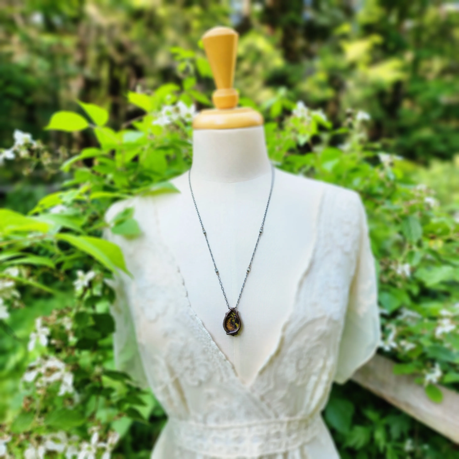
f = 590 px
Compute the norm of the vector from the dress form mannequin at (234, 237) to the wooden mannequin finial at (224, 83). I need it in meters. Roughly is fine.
0.23
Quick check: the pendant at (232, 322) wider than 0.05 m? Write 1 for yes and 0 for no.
0
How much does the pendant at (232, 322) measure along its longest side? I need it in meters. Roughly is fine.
0.04
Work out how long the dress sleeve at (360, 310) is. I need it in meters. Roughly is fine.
0.31
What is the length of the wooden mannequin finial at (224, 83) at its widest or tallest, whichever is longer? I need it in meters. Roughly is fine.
0.15
